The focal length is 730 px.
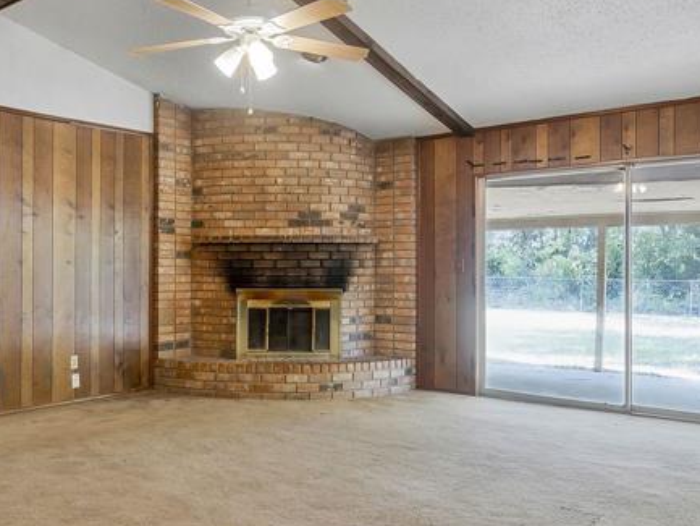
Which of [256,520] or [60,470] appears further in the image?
[60,470]

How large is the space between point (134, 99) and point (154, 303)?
6.01ft

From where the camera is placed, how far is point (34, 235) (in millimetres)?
5433

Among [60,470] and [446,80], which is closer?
[60,470]

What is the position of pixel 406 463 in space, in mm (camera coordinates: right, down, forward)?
(300, 1178, 4293)

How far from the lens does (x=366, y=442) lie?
478cm

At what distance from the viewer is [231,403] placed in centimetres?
594

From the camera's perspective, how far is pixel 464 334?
687 cm

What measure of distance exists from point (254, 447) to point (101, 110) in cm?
324

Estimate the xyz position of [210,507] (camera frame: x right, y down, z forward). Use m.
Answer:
(-0.67, 1.16, 3.33)

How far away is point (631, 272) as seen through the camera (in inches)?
250

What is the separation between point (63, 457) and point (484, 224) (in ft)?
14.1

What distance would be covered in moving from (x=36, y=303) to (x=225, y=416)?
5.75ft

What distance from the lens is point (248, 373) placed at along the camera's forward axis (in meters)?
6.27

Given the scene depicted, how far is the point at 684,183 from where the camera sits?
6.35m

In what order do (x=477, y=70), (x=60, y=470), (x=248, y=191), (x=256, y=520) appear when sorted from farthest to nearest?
(x=248, y=191) > (x=477, y=70) > (x=60, y=470) > (x=256, y=520)

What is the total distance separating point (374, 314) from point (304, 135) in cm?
187

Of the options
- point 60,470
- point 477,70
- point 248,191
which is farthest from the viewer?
point 248,191

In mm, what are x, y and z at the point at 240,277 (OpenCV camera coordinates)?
(-1073, 145, 6767)

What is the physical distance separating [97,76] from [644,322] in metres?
4.98

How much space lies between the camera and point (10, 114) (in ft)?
17.3

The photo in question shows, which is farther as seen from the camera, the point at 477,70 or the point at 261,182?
the point at 261,182

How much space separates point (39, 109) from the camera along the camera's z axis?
547 cm
